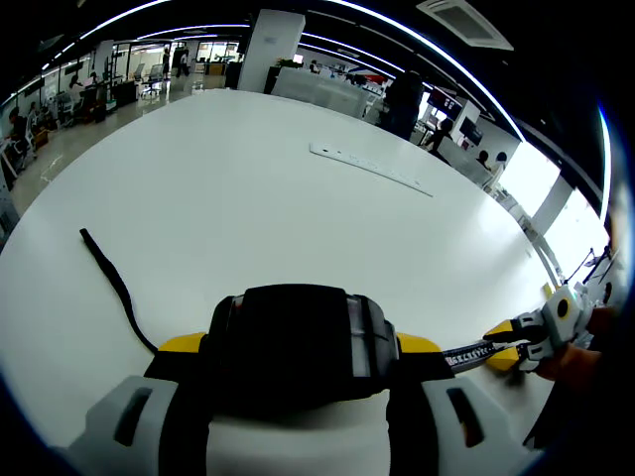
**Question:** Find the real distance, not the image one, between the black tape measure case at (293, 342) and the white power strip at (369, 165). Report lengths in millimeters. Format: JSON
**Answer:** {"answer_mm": 413}

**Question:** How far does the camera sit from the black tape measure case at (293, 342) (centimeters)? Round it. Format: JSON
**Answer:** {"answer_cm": 6}

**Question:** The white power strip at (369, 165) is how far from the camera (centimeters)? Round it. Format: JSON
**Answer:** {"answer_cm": 40}

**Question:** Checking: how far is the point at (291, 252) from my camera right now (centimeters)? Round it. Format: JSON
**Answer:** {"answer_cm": 19}

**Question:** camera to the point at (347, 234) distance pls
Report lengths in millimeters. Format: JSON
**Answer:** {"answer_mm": 226}

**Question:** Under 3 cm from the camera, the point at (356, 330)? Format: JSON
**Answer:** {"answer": false}

